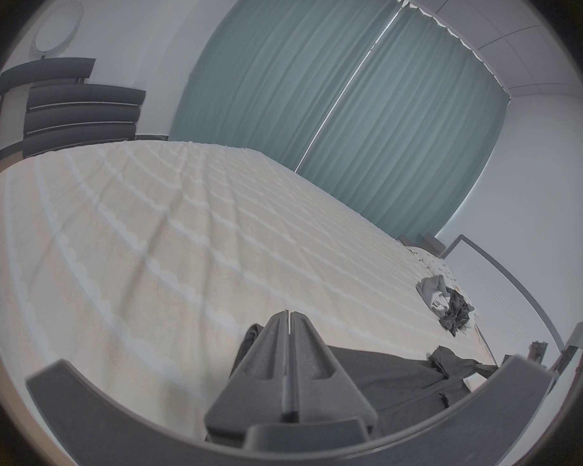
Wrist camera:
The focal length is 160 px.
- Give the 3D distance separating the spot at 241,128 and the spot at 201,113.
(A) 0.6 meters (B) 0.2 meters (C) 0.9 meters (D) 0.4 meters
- (A)
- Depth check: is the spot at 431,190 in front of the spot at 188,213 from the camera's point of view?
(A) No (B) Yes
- (A)
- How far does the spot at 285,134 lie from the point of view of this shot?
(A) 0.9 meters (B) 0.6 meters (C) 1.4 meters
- (C)
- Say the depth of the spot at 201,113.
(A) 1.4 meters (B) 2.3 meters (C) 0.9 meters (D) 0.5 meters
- (A)
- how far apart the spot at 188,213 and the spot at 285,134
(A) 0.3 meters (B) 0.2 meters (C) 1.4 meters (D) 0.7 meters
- (C)
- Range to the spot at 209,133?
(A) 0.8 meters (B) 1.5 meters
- (B)
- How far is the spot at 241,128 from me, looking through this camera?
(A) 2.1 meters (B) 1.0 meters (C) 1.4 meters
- (C)
